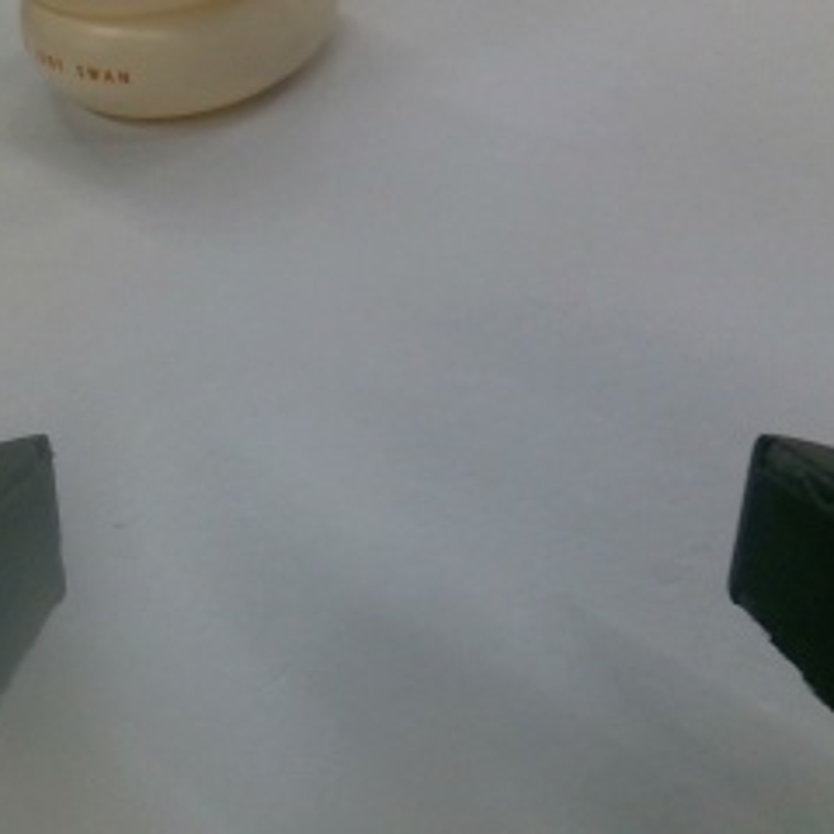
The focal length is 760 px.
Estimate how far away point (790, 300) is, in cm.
16.0
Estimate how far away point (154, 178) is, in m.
0.214
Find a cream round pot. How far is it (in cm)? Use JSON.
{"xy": [172, 60], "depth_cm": 20.9}
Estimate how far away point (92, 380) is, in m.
0.171
